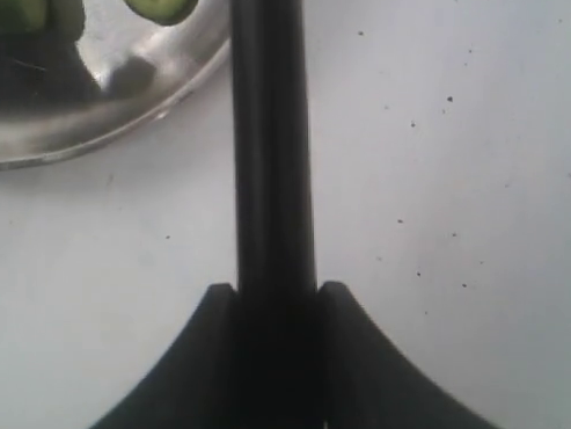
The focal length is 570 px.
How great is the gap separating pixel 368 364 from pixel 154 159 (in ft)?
0.577

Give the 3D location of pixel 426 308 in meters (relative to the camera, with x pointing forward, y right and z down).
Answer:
(0.251, 0.061, 0.040)

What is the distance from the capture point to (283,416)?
0.327 ft

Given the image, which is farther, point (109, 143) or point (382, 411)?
point (109, 143)

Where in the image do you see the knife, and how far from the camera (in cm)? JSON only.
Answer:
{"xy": [270, 108], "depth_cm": 10.6}

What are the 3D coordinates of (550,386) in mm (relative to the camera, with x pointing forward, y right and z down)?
(256, 114, 74)

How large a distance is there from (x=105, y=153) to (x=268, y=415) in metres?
0.182

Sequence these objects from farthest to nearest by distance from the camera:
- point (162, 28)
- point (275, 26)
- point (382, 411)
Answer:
point (162, 28), point (275, 26), point (382, 411)

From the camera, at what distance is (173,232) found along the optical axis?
24.7 centimetres

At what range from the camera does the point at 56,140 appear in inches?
9.26

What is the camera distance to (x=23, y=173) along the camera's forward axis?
243mm

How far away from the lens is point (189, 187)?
24.3cm

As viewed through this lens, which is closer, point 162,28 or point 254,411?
point 254,411

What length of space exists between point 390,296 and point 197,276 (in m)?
0.084

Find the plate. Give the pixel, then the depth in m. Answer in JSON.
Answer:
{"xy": [12, 108], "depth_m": 0.233}

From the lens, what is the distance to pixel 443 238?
245mm

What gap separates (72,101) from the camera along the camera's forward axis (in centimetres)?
23.2

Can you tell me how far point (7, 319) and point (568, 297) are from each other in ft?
0.801

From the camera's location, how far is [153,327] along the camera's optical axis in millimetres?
256
